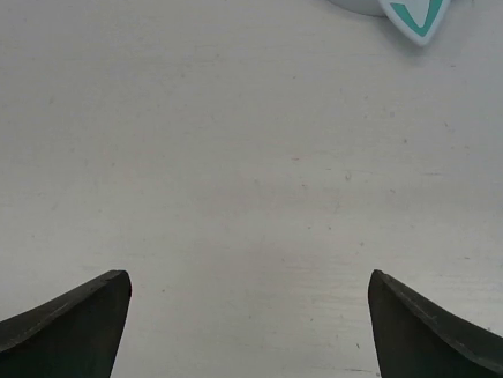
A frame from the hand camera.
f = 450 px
From the end effector fingertips to the triangular cat ear near (417,13) it is ten inches.
